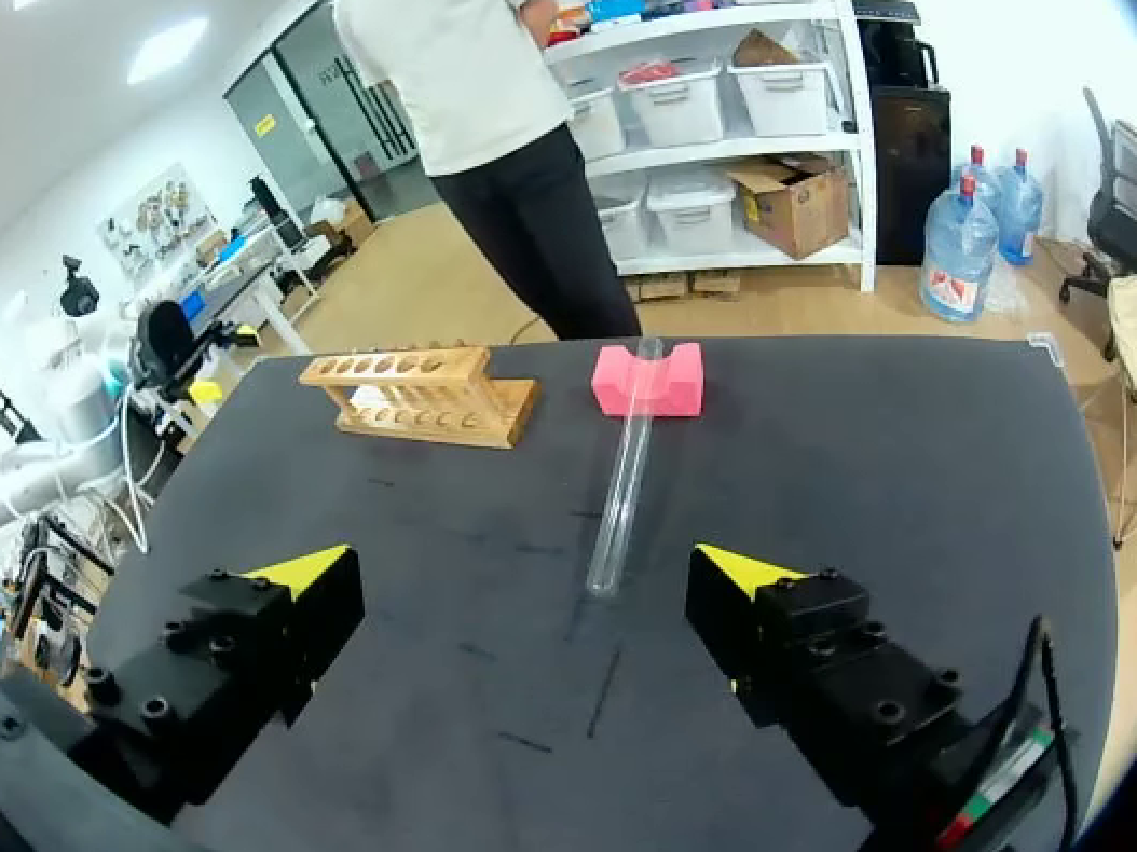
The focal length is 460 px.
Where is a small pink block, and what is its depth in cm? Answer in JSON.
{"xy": [669, 395], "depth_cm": 33.0}
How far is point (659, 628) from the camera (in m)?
0.237
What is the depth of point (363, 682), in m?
0.270
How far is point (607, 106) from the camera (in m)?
1.214
